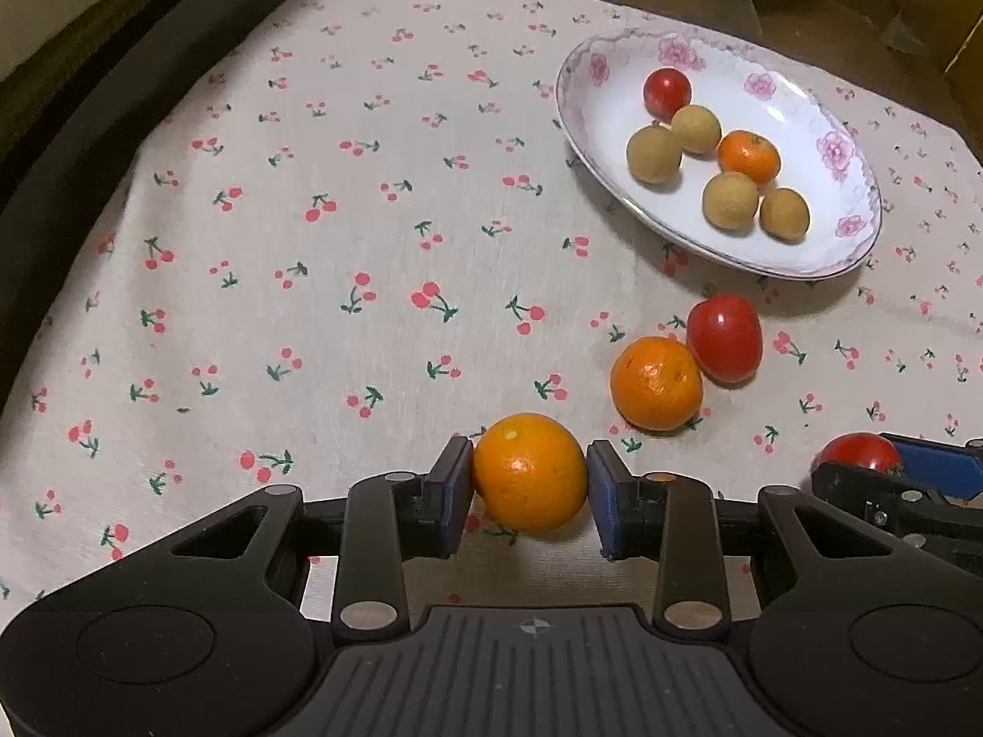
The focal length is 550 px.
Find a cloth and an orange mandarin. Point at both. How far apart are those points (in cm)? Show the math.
Cloth: pixel (314, 240), depth ≈ 22.0 cm
Orange mandarin: pixel (529, 471), depth ≈ 14.0 cm
Difference across the image ≈ 11.9 cm
Depth difference = 22.0 - 14.0 = 8.0 cm
Total distance = sqrt(difference across the image^2 + depth difference^2) = sqrt(11.9^2 + 8.0^2) = 14.3 cm
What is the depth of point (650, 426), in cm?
19.7
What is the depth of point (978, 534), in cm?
10.4
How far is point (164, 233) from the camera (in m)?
0.201
